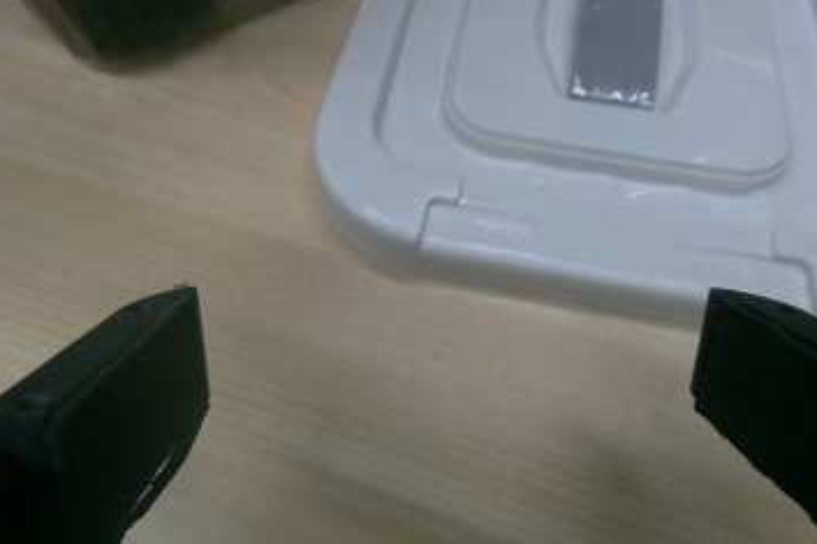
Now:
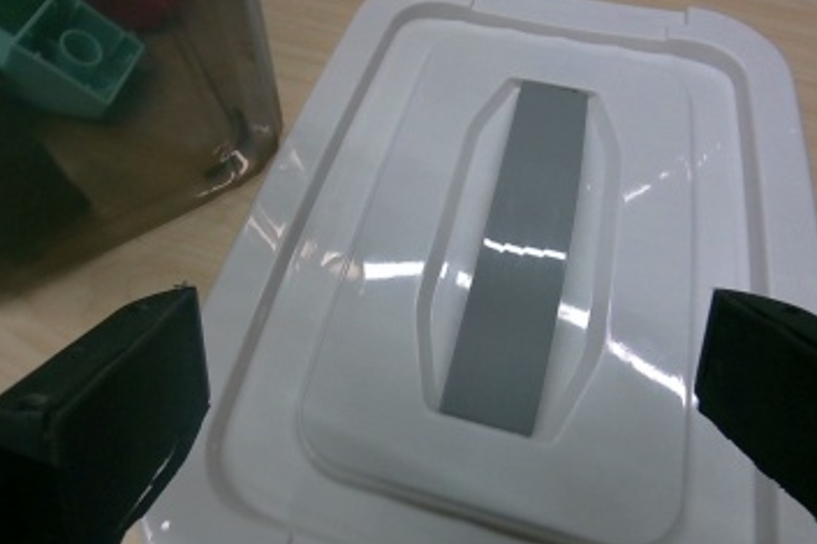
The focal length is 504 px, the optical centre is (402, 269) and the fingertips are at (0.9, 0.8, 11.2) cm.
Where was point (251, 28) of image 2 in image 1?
out of view
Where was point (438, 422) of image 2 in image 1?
[568, 104]
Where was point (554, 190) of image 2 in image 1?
out of view
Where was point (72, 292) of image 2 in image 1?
[210, 61]
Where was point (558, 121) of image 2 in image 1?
out of view
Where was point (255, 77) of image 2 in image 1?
out of view
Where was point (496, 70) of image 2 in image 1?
out of view
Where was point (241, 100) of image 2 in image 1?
out of view
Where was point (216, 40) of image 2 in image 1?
out of view
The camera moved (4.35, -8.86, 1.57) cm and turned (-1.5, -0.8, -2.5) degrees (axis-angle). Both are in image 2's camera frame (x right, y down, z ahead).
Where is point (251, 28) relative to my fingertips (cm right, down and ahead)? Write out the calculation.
In image 1: out of view, so can't triangulate
Depth ≈ 14.6 cm
Right of the camera = (x - centre x) * depth / focal length = (251 - 402) * 14.6 / 504 = -4.4 cm
Down from the camera = (y - centre y) * depth / focal length = (28 - 269) * 14.6 / 504 = -7.0 cm
From the fingertips = (right, down, depth) - fingertips = (-4.4, -7.0, 14.6) - (0.9, 0.8, 11.2) = (-5.3, -7.8, 3.4) cm
Would closing now pinch that exact spot? no
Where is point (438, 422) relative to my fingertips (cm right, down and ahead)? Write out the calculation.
In image 1: (568, 104)
Lens distortion: small
With the camera's turn undone = (568, 104) rotated by (1.5, 0.8, 2.5) degrees = (585, 96)
Disparity in y = 96 - 422 = -326 px
Pixels from centre = 96 - 269 = -173 px
Depth = (focal length * move down - pixels from centre * move ahead) / disparity = (504 * (-8.86) - (-173) * 1.57) / (-326) = (-4465.44 - (-271.61)) / (-326) = -4193.83 / (-326) = 12.9 cm
Right of the camera = (x - centre x) * depth / focal length = (438 - 402) * 12.9 / 504 = 0.9 cm
Down from the camera = (y - centre y) * depth / focal length = (422 - 269) * 12.9 / 504 = 3.9 cm
From the fingertips = (right, down, depth) - fingertips = (0.9, 3.9, 12.9) - (0.9, 0.8, 11.2) = (0.0, 3.1, 1.7) cm
Would closing now pinch that exact spot? no
